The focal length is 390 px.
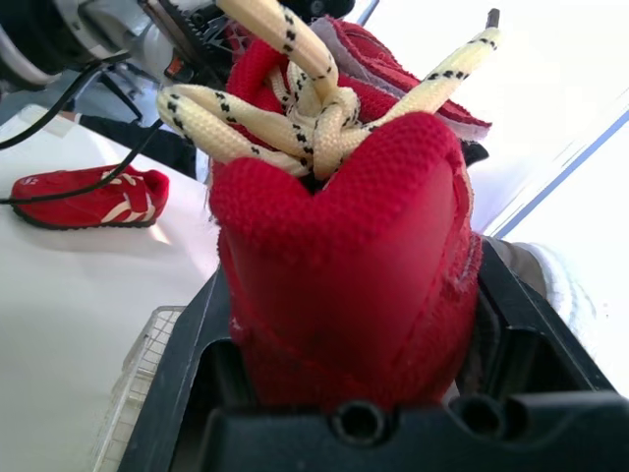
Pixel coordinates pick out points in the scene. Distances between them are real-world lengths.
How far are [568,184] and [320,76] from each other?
109.0 cm

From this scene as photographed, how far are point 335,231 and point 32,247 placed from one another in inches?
16.97

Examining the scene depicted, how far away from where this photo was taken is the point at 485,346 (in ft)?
0.219

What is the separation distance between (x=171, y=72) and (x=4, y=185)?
1.168 ft

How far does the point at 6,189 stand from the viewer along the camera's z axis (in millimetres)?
410

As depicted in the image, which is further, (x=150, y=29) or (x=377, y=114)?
(x=150, y=29)

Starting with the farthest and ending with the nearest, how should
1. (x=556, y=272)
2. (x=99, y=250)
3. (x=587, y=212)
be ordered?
(x=587, y=212) → (x=99, y=250) → (x=556, y=272)

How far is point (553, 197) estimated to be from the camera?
3.158 feet

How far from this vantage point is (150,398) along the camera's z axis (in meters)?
0.060

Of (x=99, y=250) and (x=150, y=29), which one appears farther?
(x=99, y=250)

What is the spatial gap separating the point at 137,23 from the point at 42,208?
262 millimetres

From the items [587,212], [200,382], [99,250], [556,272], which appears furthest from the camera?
[587,212]

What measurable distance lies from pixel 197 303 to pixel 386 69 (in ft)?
0.212

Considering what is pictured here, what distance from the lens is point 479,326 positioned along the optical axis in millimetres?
69

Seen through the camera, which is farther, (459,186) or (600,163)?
(600,163)

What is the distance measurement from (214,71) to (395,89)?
0.125 m

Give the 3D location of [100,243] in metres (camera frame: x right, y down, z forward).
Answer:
(-0.244, 0.008, 0.433)

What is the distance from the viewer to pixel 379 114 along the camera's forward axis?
0.069 m

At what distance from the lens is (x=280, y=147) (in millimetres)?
64

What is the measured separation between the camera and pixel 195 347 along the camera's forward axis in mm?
64

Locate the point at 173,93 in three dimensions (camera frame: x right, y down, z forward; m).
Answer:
(-0.024, -0.024, 0.064)

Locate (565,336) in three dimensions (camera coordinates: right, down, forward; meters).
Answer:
(0.041, 0.017, 0.062)

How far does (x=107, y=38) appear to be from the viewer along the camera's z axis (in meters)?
0.247
